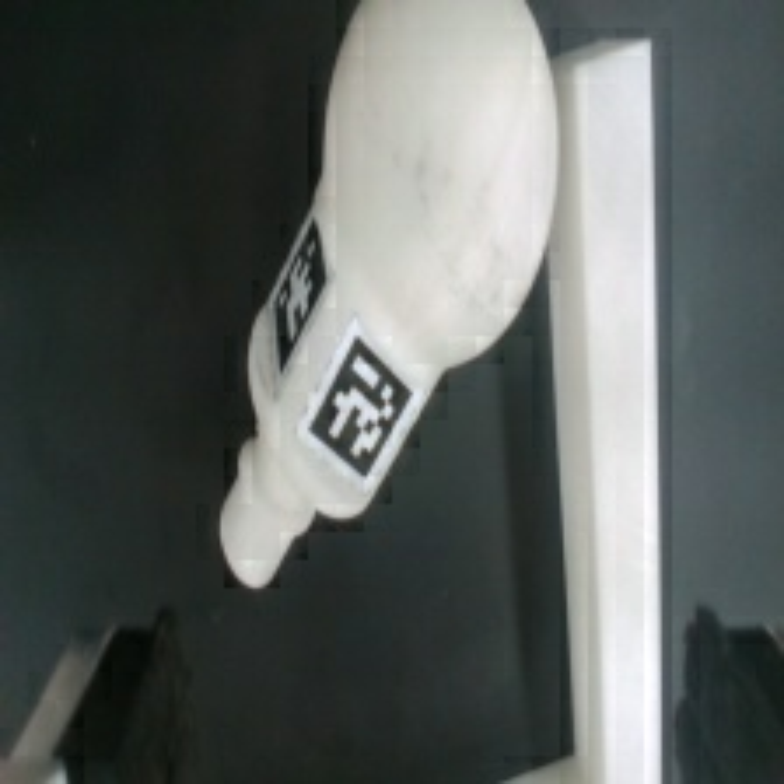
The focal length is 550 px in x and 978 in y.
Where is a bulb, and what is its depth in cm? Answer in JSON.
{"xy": [421, 243], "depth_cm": 12.3}
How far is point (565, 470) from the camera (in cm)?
19.2
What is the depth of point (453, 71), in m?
0.119
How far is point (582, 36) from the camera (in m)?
0.176
